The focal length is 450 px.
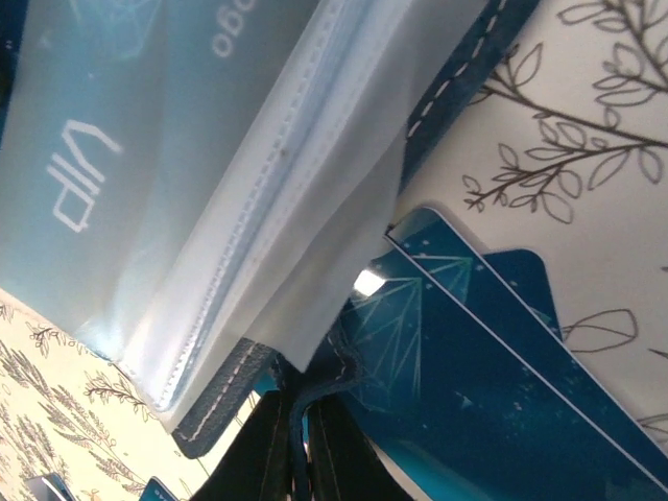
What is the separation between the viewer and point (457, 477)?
8.7cm

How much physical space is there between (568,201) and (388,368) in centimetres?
4.2

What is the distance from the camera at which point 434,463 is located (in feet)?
0.288

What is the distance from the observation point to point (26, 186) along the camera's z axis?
0.083m

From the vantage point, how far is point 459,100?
6.3 centimetres

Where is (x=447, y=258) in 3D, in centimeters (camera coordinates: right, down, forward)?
(1.8, 0.1, 7.2)

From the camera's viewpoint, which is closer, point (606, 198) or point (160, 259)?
point (606, 198)

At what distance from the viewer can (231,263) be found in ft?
0.238

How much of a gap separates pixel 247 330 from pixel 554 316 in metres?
0.048

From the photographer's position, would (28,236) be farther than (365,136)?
Yes

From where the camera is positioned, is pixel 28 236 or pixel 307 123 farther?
pixel 28 236

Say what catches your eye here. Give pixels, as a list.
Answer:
- clear sleeves (166, 156)

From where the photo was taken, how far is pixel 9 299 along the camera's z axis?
0.160 metres

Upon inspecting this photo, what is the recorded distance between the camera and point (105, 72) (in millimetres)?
72

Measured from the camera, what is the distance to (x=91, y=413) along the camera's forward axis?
160 millimetres

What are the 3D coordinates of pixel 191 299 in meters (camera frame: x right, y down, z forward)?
(-0.025, 0.009, 0.077)

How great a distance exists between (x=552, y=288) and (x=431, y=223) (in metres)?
0.019

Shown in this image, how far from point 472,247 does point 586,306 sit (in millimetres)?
17
